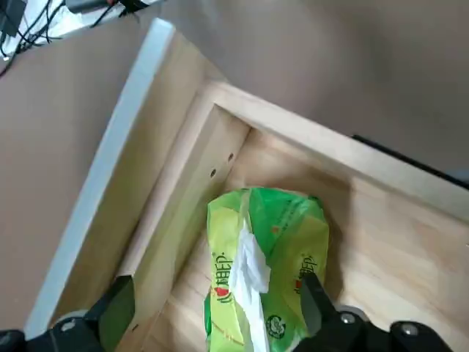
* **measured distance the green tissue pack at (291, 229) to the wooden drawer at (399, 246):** 9.3 cm
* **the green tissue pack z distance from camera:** 20.3 cm
